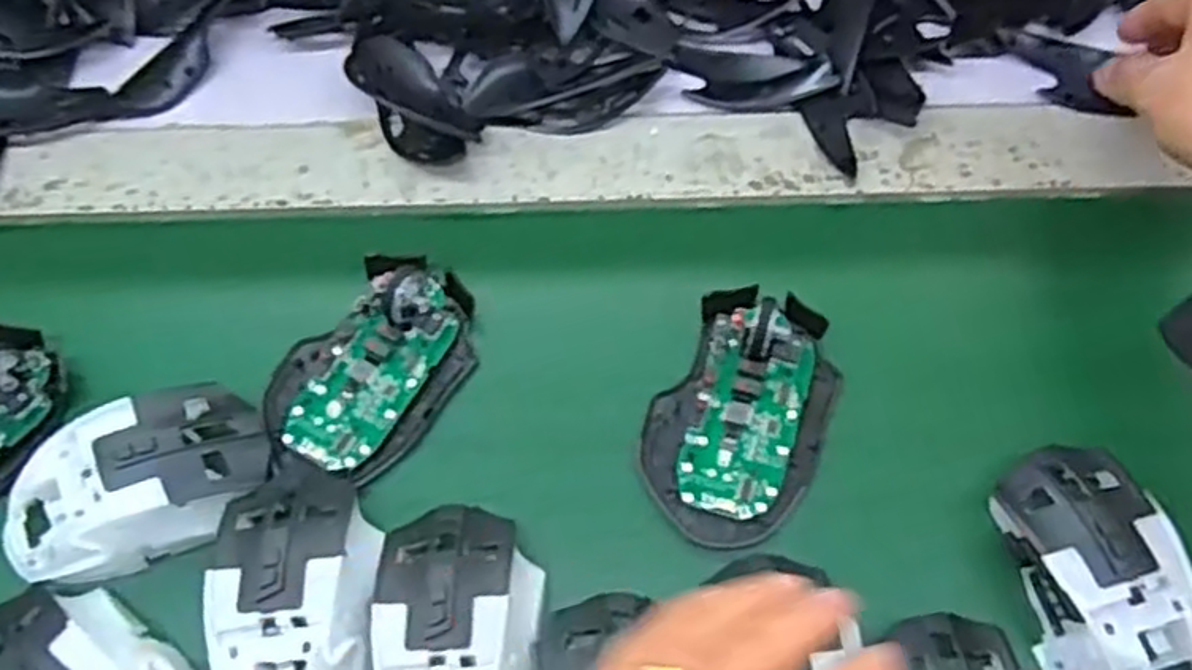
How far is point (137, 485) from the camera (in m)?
0.41
